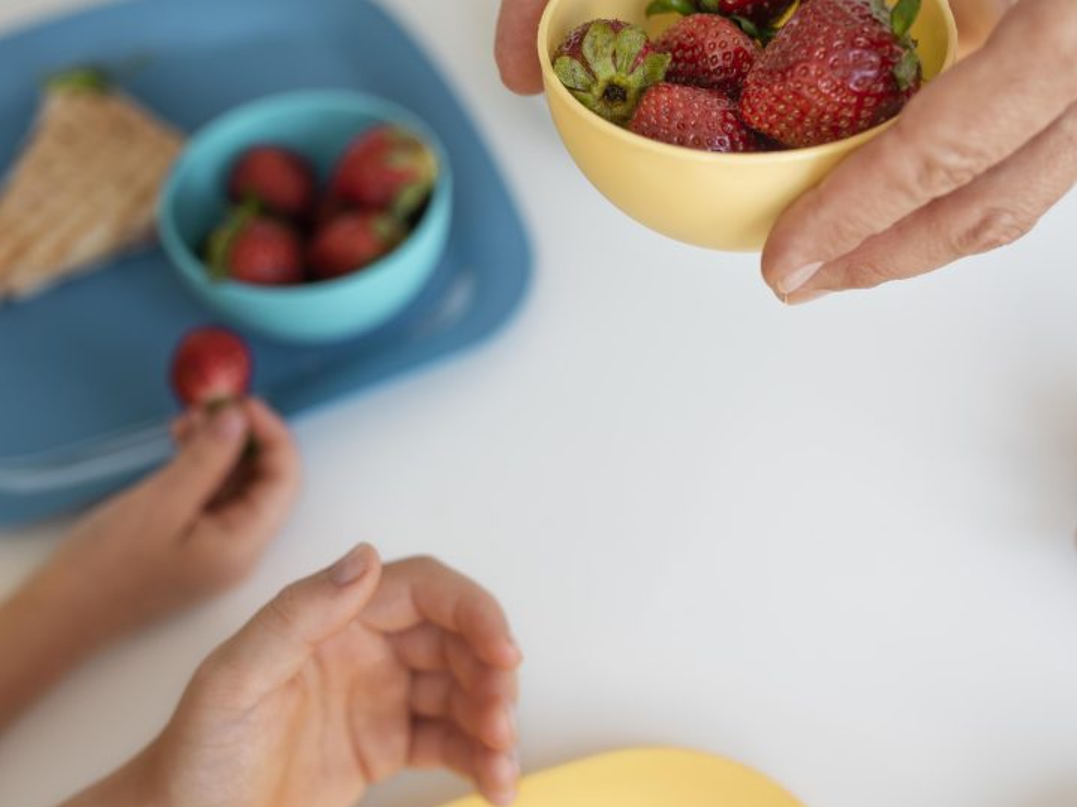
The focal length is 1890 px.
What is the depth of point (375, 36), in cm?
85.9
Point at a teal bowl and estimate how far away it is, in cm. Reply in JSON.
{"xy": [321, 147], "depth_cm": 79.7}
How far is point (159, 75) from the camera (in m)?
0.858
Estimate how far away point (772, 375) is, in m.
0.720
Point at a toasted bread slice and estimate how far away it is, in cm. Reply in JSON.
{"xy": [71, 196], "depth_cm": 78.5}
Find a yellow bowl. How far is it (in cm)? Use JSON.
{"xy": [683, 171], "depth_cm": 50.1}
